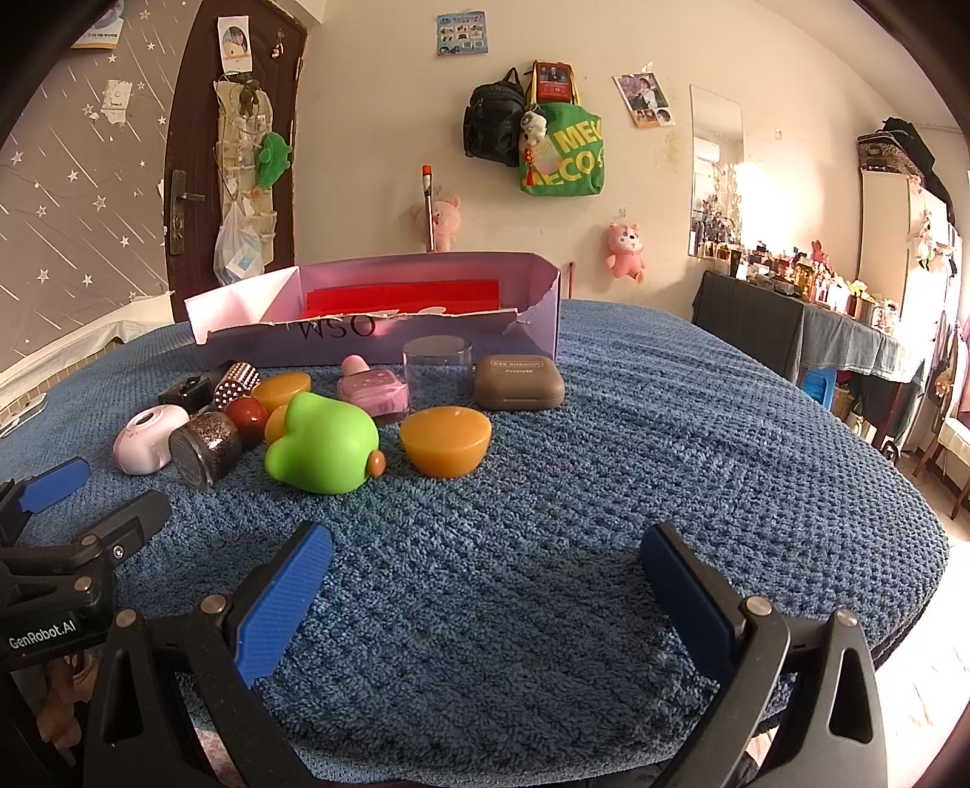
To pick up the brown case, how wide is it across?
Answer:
4.8 cm.
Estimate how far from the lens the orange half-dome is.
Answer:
14.3 cm.
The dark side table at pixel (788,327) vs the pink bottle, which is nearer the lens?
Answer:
The pink bottle.
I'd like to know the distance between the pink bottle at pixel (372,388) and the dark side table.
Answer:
126.7 cm.
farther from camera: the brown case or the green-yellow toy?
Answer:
The brown case.
